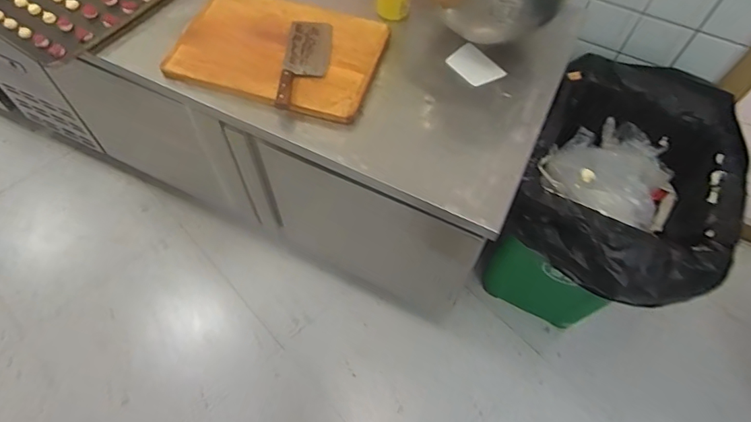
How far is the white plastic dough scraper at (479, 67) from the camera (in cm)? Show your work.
Edge pixels: (458, 48), (496, 80)
Physical size ≈ 12.4 cm
Size in pixels = √((496 - 458)² + (80 - 48)²) = 50 px
Focal length ≈ 480 px
Distance from the camera = focal length × physical size / size in pixels = 480 × 12.4 / 50 = 119.0 cm
